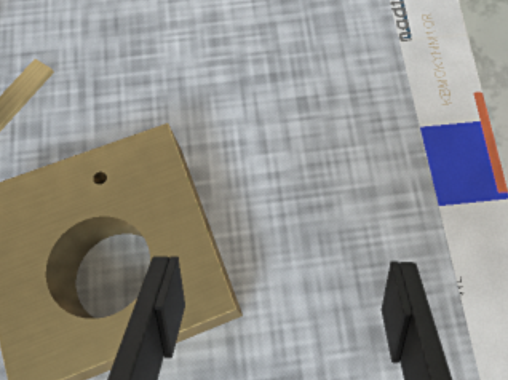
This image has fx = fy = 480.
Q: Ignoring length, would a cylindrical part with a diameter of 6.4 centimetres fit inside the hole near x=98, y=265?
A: nope
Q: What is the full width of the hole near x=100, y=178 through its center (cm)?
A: 0.6 centimetres
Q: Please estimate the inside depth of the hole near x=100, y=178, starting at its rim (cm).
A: 0.8 centimetres
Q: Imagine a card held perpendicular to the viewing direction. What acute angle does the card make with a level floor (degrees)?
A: 20 deg
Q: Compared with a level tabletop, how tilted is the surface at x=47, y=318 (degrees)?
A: 0 deg
